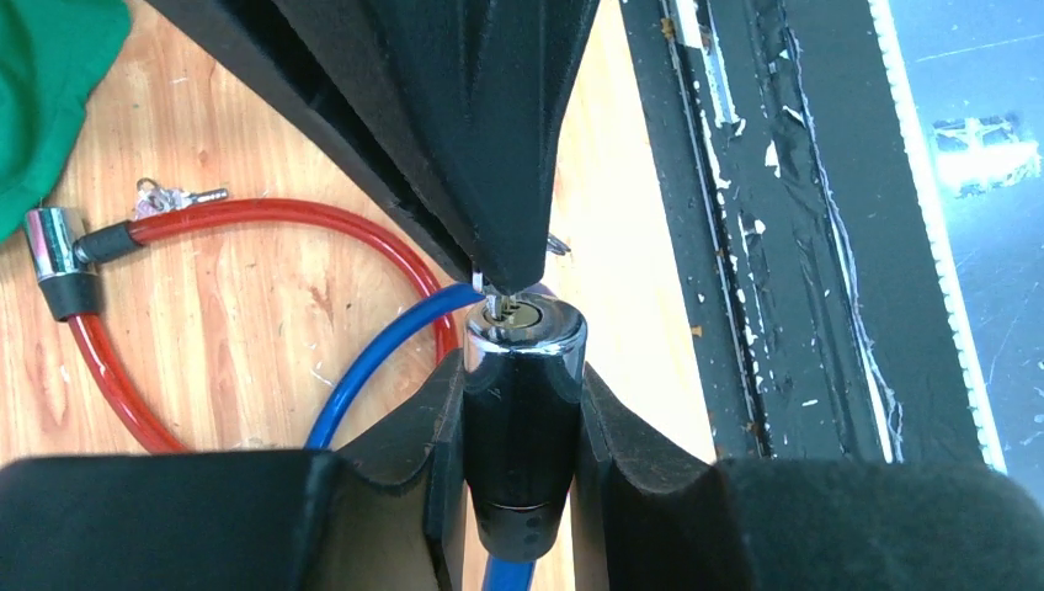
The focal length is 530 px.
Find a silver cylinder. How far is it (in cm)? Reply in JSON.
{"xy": [52, 222], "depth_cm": 28.3}
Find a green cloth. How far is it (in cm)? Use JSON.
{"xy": [63, 36], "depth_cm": 30.7}
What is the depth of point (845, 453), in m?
0.297
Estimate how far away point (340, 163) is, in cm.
7.6
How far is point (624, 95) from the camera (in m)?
0.317
